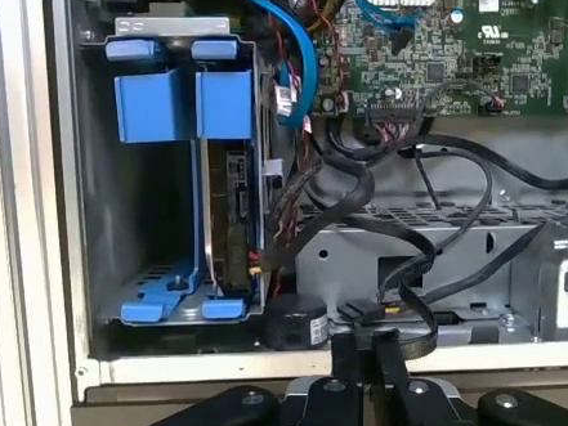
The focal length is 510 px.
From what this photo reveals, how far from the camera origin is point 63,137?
0.196 metres

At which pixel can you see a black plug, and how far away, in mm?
(358,312), 262 mm

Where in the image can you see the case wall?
(298,368)

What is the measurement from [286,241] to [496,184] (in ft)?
0.589

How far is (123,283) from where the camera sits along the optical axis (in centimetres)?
25.0

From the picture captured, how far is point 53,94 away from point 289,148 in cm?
13.0

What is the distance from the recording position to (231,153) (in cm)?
21.0

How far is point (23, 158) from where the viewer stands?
0.357 m

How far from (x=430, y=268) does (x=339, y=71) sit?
0.145 meters

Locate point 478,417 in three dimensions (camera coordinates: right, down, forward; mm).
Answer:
(37, 39, 96)

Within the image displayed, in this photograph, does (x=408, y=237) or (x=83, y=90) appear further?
(x=408, y=237)

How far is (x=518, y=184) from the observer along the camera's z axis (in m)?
0.349

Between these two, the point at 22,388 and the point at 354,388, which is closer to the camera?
the point at 354,388

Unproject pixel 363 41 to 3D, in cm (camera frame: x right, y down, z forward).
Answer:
(5.3, -11.3, 33.0)

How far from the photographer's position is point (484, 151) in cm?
34.7

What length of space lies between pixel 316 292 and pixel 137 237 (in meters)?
0.097

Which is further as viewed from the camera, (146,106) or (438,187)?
(438,187)

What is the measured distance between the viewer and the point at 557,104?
33.6 cm

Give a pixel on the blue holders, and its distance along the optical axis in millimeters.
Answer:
(151, 104), 203 millimeters

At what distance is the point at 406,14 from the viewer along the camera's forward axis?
327 mm

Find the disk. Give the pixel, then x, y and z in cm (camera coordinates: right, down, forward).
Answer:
[233,210], at (-2.0, -0.1, 21.3)
